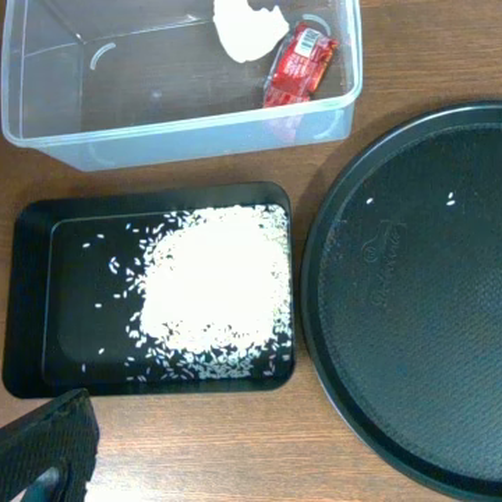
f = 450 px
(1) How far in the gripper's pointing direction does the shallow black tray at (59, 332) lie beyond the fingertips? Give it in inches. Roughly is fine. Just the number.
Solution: 12
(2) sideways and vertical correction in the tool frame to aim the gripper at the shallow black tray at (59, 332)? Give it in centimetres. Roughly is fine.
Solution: left 26, down 20
